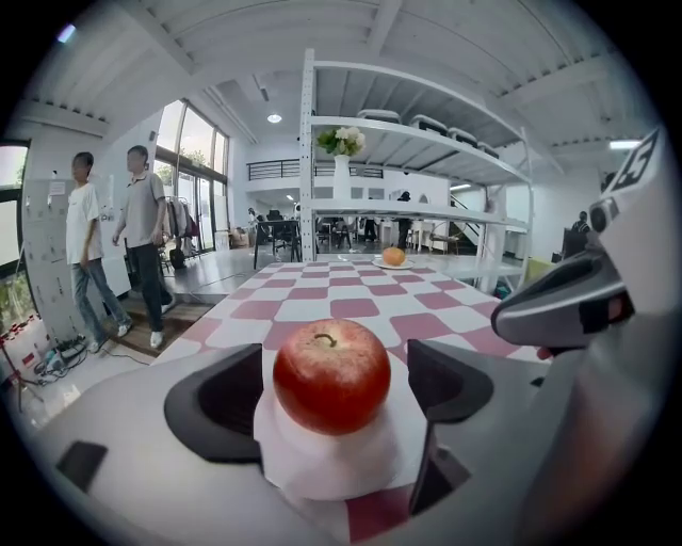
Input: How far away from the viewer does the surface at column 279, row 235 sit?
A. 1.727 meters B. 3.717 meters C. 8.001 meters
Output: B. 3.717 meters
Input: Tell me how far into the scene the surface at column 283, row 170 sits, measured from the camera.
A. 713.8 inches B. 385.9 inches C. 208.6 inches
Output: C. 208.6 inches
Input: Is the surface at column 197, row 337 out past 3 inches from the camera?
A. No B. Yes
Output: B. Yes
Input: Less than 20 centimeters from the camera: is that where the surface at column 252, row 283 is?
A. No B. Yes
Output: A. No
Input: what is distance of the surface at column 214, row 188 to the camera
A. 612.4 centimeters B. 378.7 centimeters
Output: B. 378.7 centimeters
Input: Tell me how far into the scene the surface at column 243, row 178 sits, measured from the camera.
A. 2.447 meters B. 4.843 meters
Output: B. 4.843 meters
